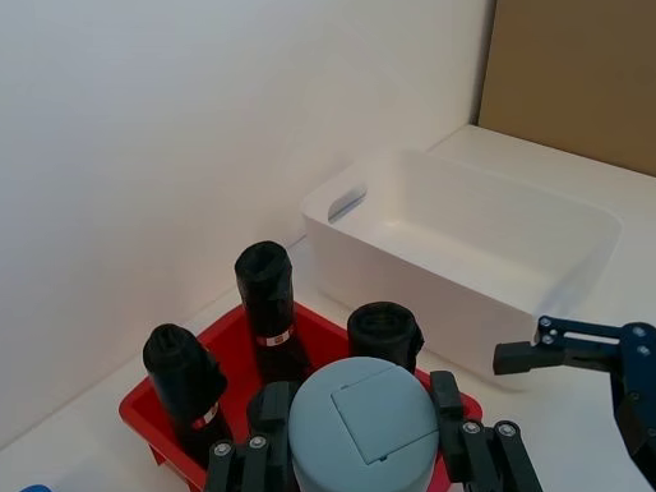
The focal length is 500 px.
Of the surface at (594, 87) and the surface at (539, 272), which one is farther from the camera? surface at (594, 87)
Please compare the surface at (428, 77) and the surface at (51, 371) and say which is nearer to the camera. surface at (51, 371)
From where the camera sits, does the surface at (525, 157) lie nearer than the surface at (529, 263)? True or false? False.
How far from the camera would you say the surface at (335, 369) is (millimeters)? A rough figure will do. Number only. 184
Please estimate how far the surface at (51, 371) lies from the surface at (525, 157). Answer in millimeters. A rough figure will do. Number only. 758
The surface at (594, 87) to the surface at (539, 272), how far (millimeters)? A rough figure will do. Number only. 387
